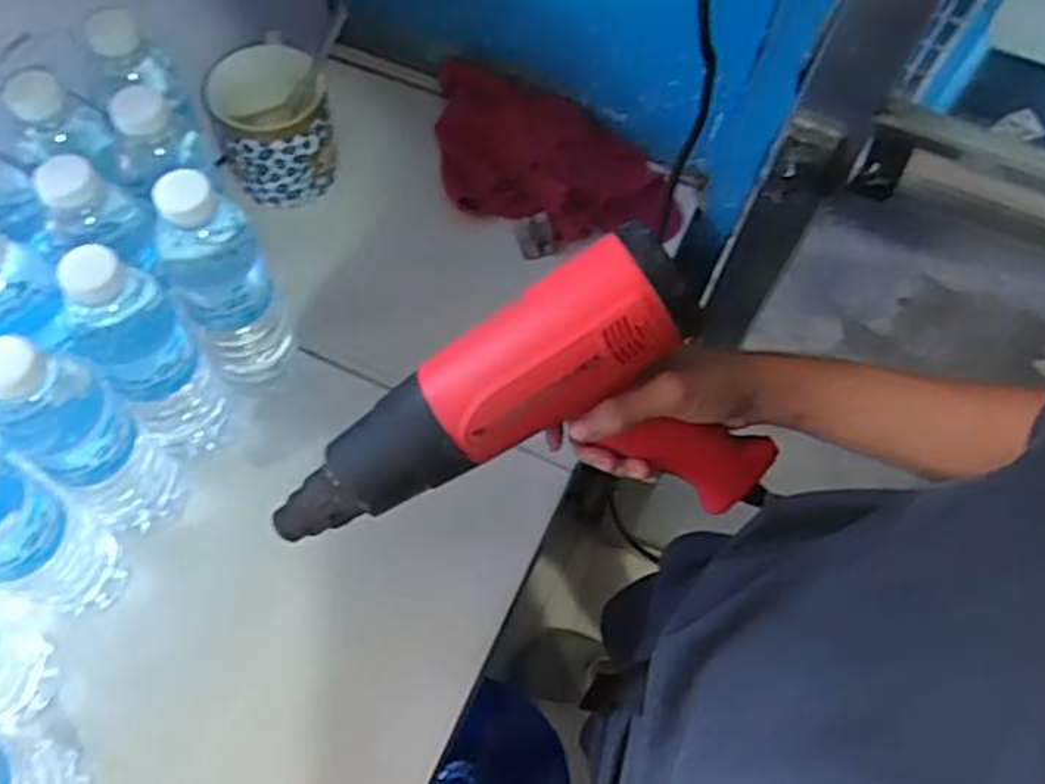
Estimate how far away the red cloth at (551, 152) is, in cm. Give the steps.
Opposite edges: (435, 125), (662, 204)
Physical span ≈ 20.5 cm
Span in pixels = √((662 - 435)² + (204 - 125)²) = 240 px
Focal length ≈ 830 px
Distance = focal length × physical span / span in pixels = 830 × 20.5 / 240 = 70.9 cm
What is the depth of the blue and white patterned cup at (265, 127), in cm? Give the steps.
Opposite edges: (270, 42), (270, 206)
Physical span ≈ 13.4 cm
Span in pixels = 206 - 42 = 164 px
Distance = focal length × physical span / span in pixels = 830 × 13.4 / 164 = 67.8 cm
